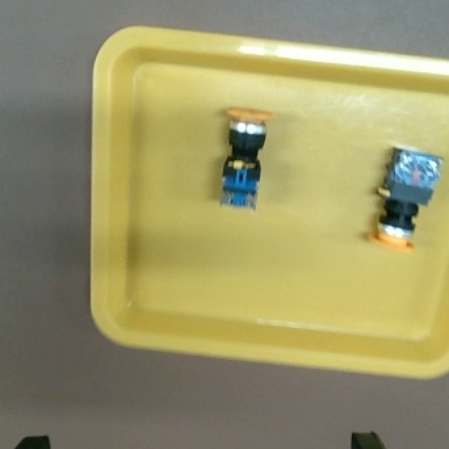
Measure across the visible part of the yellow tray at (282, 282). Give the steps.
Physical size ~ 26.3 cm
Edge pixels: (283, 363), (319, 46)
Size in pixels = sqrt((319 - 283)**2 + (363 - 46)**2) = 319 px
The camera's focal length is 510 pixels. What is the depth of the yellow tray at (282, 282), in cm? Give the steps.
Distance from the camera = focal length * physical size / size in pixels = 510 * 26.3 / 319 = 42.0 cm
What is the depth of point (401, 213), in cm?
40.3
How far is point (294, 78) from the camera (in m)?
0.401
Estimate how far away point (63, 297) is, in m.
0.469
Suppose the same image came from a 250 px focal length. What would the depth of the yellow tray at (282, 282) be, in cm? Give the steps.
Distance from the camera = focal length * physical size / size in pixels = 250 * 26.3 / 319 = 20.6 cm
